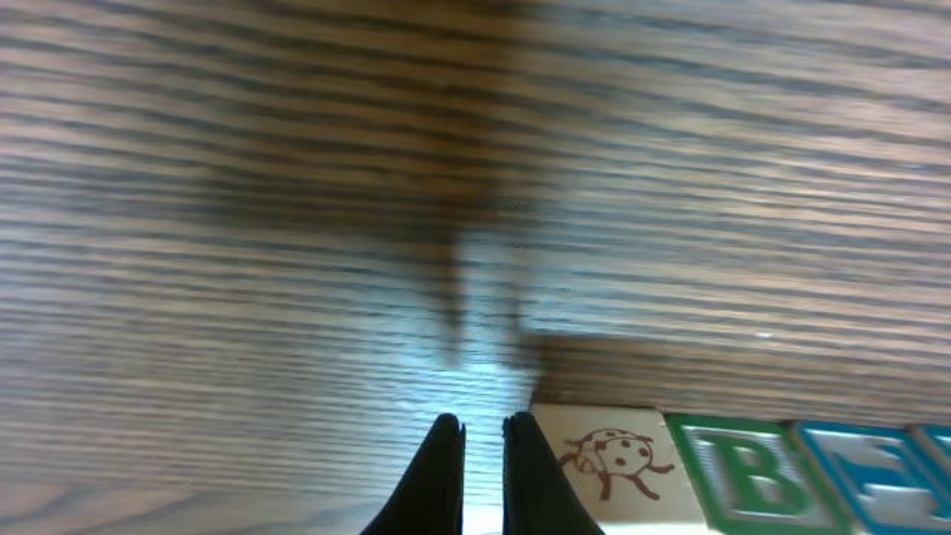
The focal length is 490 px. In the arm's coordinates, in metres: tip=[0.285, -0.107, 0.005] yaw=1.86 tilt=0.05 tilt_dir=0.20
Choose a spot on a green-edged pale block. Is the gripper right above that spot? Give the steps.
Green-edged pale block: pixel (764, 495)
Spot straight below the gripper: (474, 384)
Error right in the image ≈ 0.059 m
Error up in the image ≈ -0.010 m
Image right, in the arm's axes = (cos(yaw), sin(yaw)) = (cos(1.86), sin(1.86)) = (-0.285, 0.958)
Image up, in the arm's axes = (-sin(yaw), cos(yaw)) = (-0.958, -0.285)
Move = error right × image right + error up × image up = 0.059 × (-0.285, 0.958) + (-0.010) × (-0.958, -0.285) = (-0.007, 0.059) m
New position = tip + move = (0.285, -0.107) + (-0.007, 0.059) = (0.278, -0.048) m
Length of the move = √((-0.007)² + 0.059²) = 0.059 m
Lined up (within 0.02 m)? 0.059 ≥ 0.02, so no
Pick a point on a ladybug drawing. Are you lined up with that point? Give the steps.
Ladybug drawing: pixel (612, 454)
Spot straight below the gripper: (474, 384)
Error right in the image ≈ 0.029 m
Error up in the image ≈ -0.005 m
Image right, in the arm's axes = (cos(yaw), sin(yaw)) = (cos(1.86), sin(1.86)) = (-0.285, 0.958)
Image up, in the arm's axes = (-sin(yaw), cos(yaw)) = (-0.958, -0.285)
Move = error right × image right + error up × image up = 0.029 × (-0.285, 0.958) + (-0.005) × (-0.958, -0.285) = (-0.003, 0.029) m
New position = tip + move = (0.285, -0.107) + (-0.003, 0.029) = (0.282, -0.078) m
Length of the move = √((-0.003)² + 0.029²) = 0.029 m
Lined up (within 0.02 m)? 0.029 ≥ 0.02, so no
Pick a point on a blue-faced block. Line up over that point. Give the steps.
Blue-faced block: pixel (872, 462)
Spot straight below the gripper: (474, 384)
Error right in the image ≈ 0.088 m
Error up in the image ≈ -0.013 m
Image right, in the arm's axes = (cos(yaw), sin(yaw)) = (cos(1.86), sin(1.86)) = (-0.285, 0.958)
Image up, in the arm's axes = (-sin(yaw), cos(yaw)) = (-0.958, -0.285)
Move = error right × image right + error up × image up = 0.088 × (-0.285, 0.958) + (-0.013) × (-0.958, -0.285) = (-0.013, 0.088) m
New position = tip + move = (0.285, -0.107) + (-0.013, 0.088) = (0.272, -0.019) m
Length of the move = √((-0.013)² + 0.088²) = 0.089 m
Lined up before moving (within 0.02 m)? 0.089 ≥ 0.02, so no
